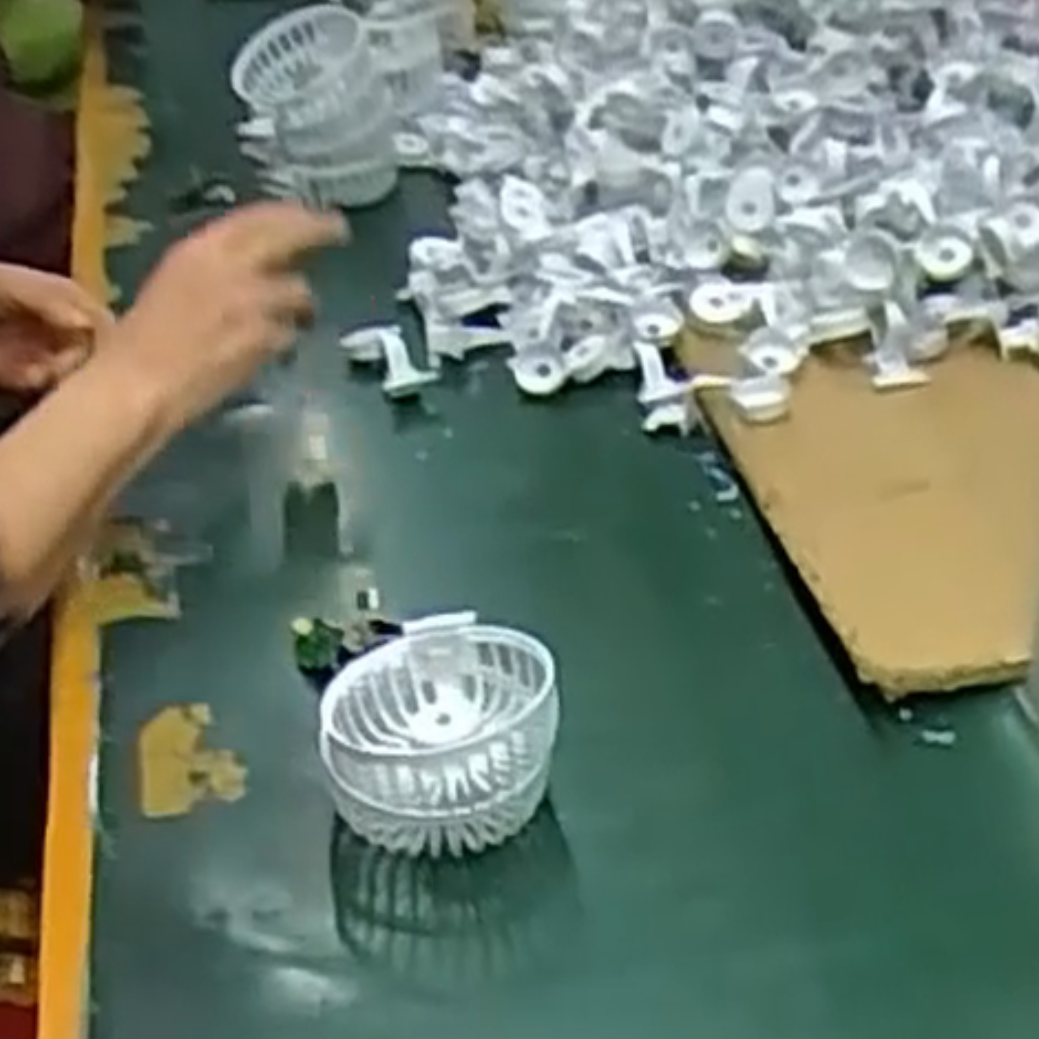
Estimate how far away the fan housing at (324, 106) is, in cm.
104.1
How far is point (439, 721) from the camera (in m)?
0.634
